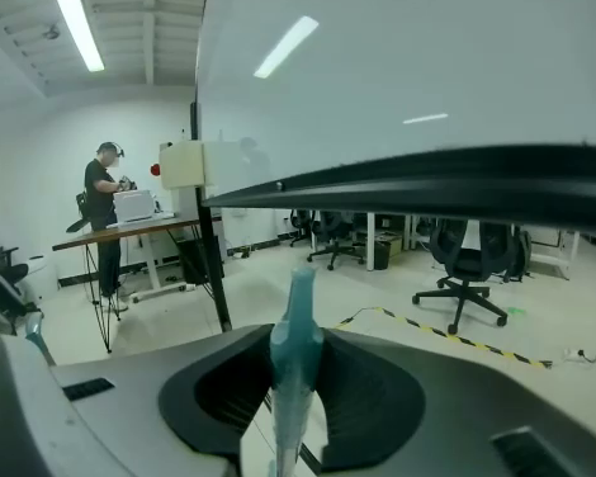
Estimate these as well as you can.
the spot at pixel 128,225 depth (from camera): 116.7 cm.
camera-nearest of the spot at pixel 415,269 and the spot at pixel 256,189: The spot at pixel 256,189.
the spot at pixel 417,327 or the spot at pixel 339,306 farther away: The spot at pixel 339,306.
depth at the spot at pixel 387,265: 188.4 cm.
